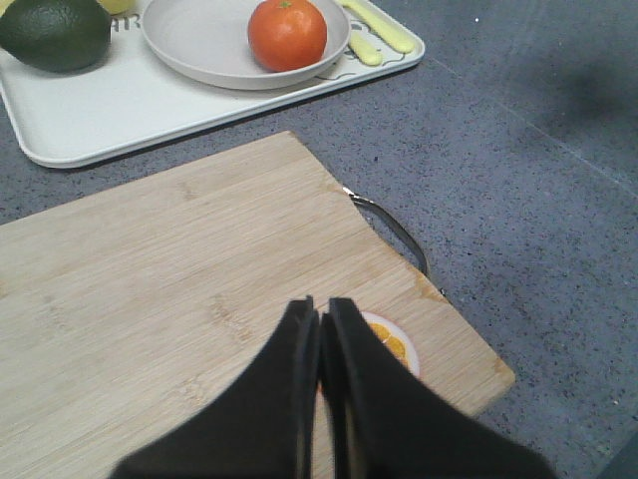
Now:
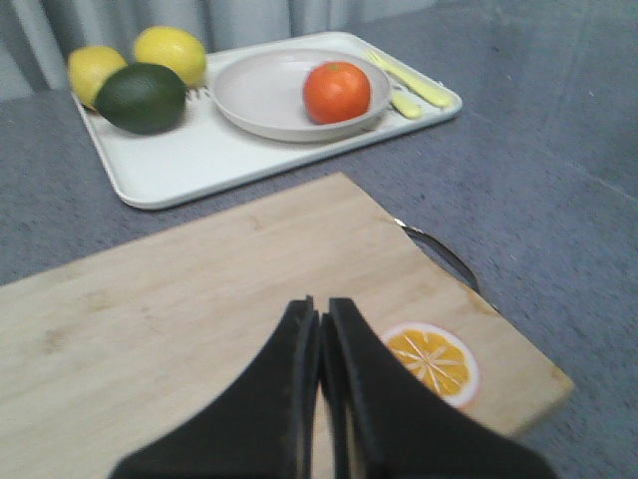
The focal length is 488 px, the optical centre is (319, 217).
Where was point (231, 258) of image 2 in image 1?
[157, 233]
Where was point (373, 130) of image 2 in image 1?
[328, 78]
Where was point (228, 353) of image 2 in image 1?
[148, 349]
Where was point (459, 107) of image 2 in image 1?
[421, 53]
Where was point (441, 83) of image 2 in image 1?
[403, 23]
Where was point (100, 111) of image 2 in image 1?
[2, 45]
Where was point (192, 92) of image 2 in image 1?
[121, 21]
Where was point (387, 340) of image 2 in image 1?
hidden
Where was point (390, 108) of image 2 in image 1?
[347, 51]
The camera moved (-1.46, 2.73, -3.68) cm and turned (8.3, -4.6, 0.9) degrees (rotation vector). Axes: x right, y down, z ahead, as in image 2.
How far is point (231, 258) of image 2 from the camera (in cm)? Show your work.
In image 1: (157, 233)
Lens distortion: small
With the camera's turn undone = (157, 233) rotated by (-8.3, 4.6, -0.9) degrees = (198, 306)
Parallax in y = 306 − 258 = 48 px
Pixels from centre = 306 − 217 = 89 px
Depth = (focal length × move down − pixels from centre × move ahead) / parallax = (488 × 2.73 − 89 × (-3.68)) / 48 = (1332.24 − (-327.52)) / 48 = 1659.76 / 48 = 34.6 cm
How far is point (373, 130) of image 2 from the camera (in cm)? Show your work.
In image 1: (328, 78)
Lens distortion: small
With the camera's turn undone = (328, 78) rotated by (-8.3, 4.6, -0.9) degrees = (365, 151)
Parallax in y = 151 − 130 = 21 px
Pixels from centre = 151 − 217 = -66 px
Depth = (focal length × move down − pixels from centre × move ahead) / parallax = (488 × 2.73 − (-66) × (-3.68)) / 21 = (1332.24 − 242.88) / 21 = 1089.36 / 21 = 51.9 cm
